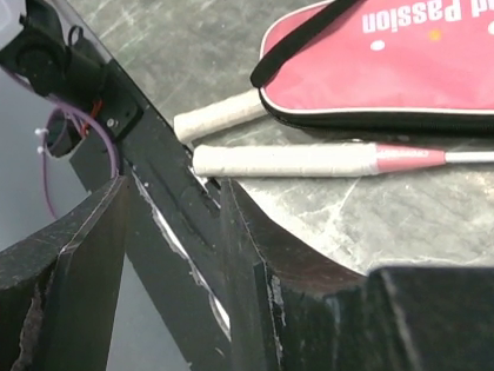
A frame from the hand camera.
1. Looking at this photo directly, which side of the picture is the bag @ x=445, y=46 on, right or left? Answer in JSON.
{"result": "right"}
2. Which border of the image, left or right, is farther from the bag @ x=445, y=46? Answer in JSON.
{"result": "left"}
